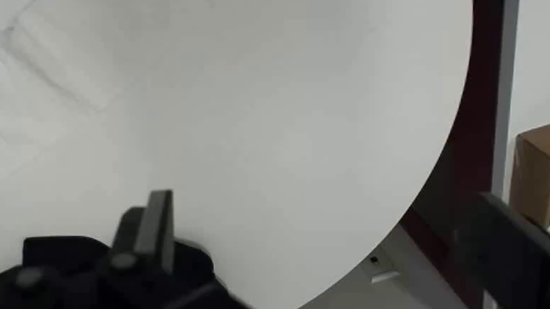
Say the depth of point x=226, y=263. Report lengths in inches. Point x=226, y=263 sits about 32.0 in away.
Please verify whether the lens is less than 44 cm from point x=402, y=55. No.
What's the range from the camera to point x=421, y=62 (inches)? Approximately 28.2 in.
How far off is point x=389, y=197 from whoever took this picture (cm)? That's 83.1 cm.
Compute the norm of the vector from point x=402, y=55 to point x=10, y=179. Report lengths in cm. About 53.2 cm, straight-line.
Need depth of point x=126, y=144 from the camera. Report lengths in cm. Close to 66.1 cm.
